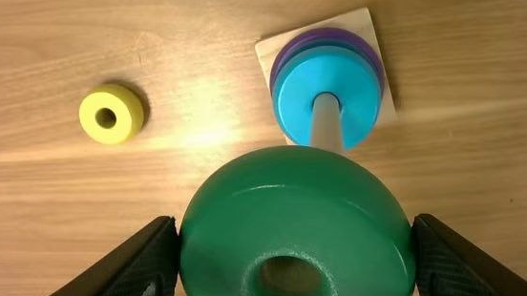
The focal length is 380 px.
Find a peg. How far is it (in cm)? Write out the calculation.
Location: (326, 127)
Opposite edges: (312, 123), (340, 123)
Size in pixels = 340 - 312 = 28 px
Real size ~ 1.3 cm
Distance = focal length * real size / size in pixels = 380 * 1.3 / 28 = 17.6 cm
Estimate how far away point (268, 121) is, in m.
0.30
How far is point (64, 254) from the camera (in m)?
0.36
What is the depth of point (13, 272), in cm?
36.8
